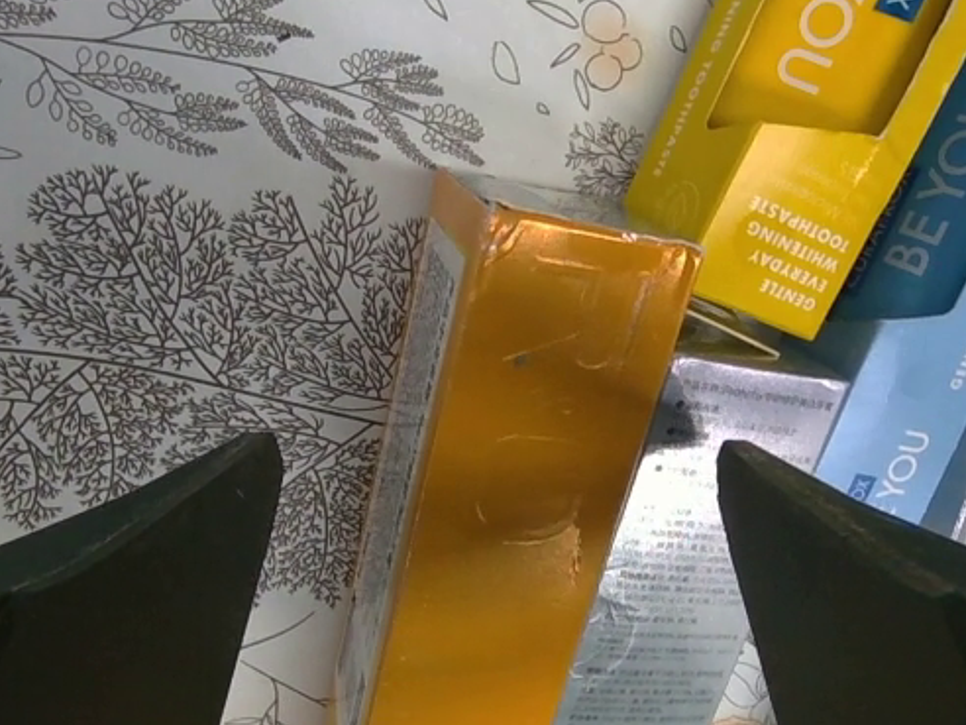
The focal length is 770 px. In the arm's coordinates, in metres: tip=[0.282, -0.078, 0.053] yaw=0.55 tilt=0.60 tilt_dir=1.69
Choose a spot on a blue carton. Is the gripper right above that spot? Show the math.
Blue carton: pixel (921, 370)
Going straight down, the gripper lands at: (495, 455)
Offset right in the picture ≈ 0.092 m
Offset up in the picture ≈ 0.010 m
Picture right, in the arm's axes = (cos(yaw), sin(yaw)) = (cos(0.55), sin(0.55)) = (0.853, 0.523)
Picture up, in the arm's axes = (-sin(yaw), cos(yaw)) = (-0.523, 0.853)
Move = offset right · picture right + offset up · picture up = 0.092 · (0.853, 0.523) + 0.010 · (-0.523, 0.853) = (0.073, 0.057) m
New position = tip + move = (0.282, -0.078) + (0.073, 0.057) = (0.355, -0.021) m
Distance to move = √(0.073² + 0.057²) = 0.093 m
Lined up (within 0.02 m)? 0.093 ≥ 0.02, so no
